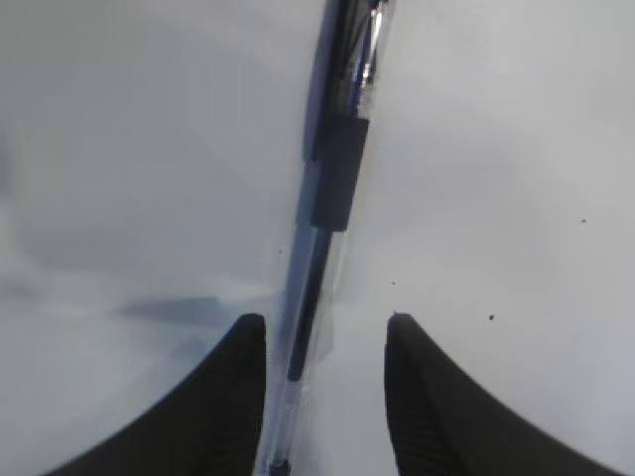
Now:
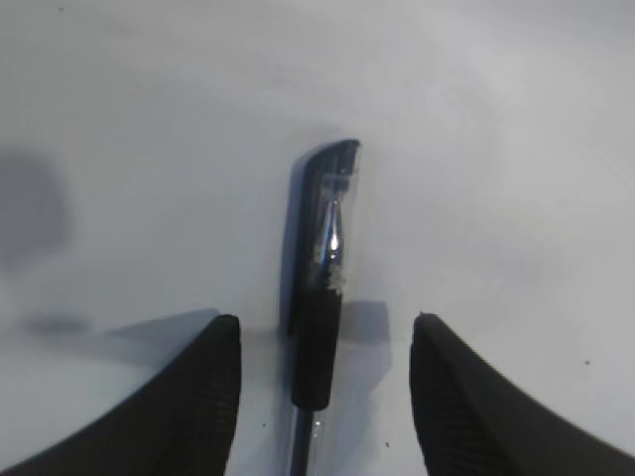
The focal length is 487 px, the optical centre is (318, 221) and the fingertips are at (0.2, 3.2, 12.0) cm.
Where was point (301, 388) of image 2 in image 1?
[322, 208]
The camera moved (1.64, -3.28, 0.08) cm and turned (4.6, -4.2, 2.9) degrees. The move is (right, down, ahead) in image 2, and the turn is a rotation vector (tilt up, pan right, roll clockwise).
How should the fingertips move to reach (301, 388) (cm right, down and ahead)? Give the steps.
Same point in image 1: (322, 208)
Lens distortion: small
Without the rotation = (322, 208) rotated by (-4.6, 4.2, -2.9) degrees = (358, 246)
Parallax in y = 246 - 388 = -142 px
Pixels from centre = 246 - 221 = 25 px
Depth = (focal length · move down - pixels from centre · move ahead) / parallax = (487 · (-3.28) - 25 · 0.08) / (-142) = (-1597.36 - 2) / (-142) = -1599.36 / (-142) = 11.3 cm
Right of the camera = (x - centre x) · depth / focal length = (301 - 318) · 11.3 / 487 = -0.4 cm
Down from the camera = (y - centre y) · depth / focal length = (388 - 221) · 11.3 / 487 = 3.9 cm
Offset = (right, down, depth) - fingertips = (-0.4, 3.9, 11.3) - (0.2, 3.2, 12.0) = (-0.6, 0.7, -0.7) cm
Is that point where the fingertips would close? yes
